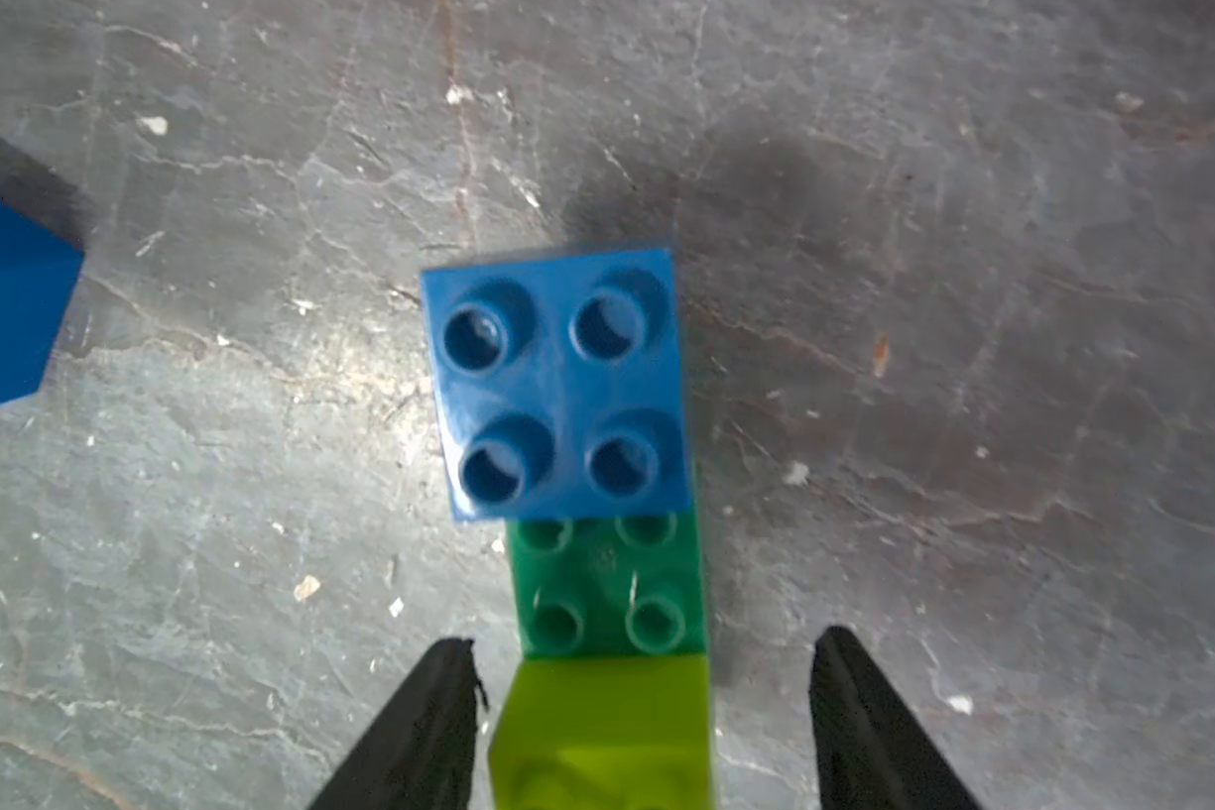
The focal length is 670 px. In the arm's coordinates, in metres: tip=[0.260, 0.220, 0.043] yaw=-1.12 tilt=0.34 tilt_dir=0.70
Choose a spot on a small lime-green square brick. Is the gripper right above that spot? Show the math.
Small lime-green square brick: pixel (601, 743)
Spot straight below the gripper: (641, 679)
Gap right in the image ≈ -0.005 m
Gap up in the image ≈ -0.005 m
Image right, in the arm's axes = (cos(yaw), sin(yaw)) = (cos(-1.12), sin(-1.12)) = (0.436, -0.900)
Image up, in the arm's axes = (-sin(yaw), cos(yaw)) = (0.900, 0.436)
Move = gap right × image right + gap up × image up = -0.005 × (0.436, -0.900) + (-0.005) × (0.900, 0.436) = (-0.007, 0.002) m
Goal = tip + move = (0.260, 0.220) + (-0.007, 0.002) = (0.253, 0.222) m
Distance to move = √((-0.007)² + 0.002²) = 0.007 m
Lined up (within 0.02 m)? 0.007 < 0.02, so yes
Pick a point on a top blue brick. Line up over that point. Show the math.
Top blue brick: pixel (554, 338)
Spot straight below the gripper: (641, 679)
Gap right in the image ≈ -0.010 m
Gap up in the image ≈ 0.048 m
Image right, in the arm's axes = (cos(yaw), sin(yaw)) = (cos(-1.12), sin(-1.12)) = (0.436, -0.900)
Image up, in the arm's axes = (-sin(yaw), cos(yaw)) = (0.900, 0.436)
Move = gap right × image right + gap up × image up = -0.010 × (0.436, -0.900) + 0.048 × (0.900, 0.436) = (0.039, 0.030) m
Goal = tip + move = (0.260, 0.220) + (0.039, 0.030) = (0.299, 0.250) m
Distance to move = √(0.039² + 0.030²) = 0.049 m
Lined up before moving (within 0.02 m)? 0.049 ≥ 0.02, so no
